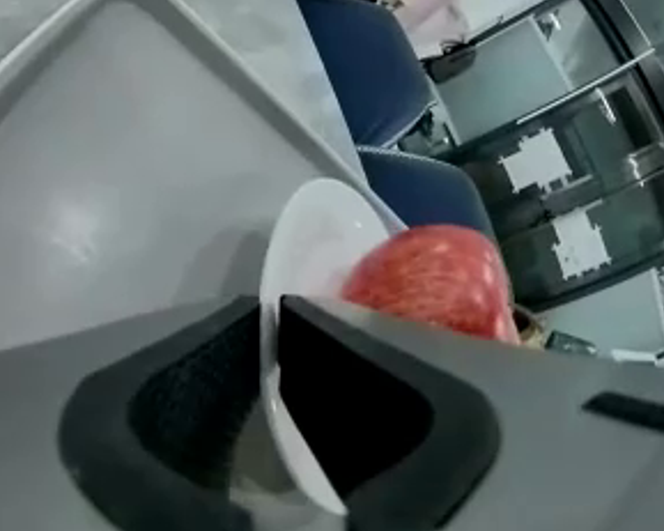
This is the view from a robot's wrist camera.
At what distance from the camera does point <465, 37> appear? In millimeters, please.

~2493 mm

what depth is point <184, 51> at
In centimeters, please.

~14.7 cm

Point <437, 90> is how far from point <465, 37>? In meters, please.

~0.691 m

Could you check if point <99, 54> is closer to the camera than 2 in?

no

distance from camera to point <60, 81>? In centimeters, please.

~9.0 cm

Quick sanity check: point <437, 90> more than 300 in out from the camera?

no

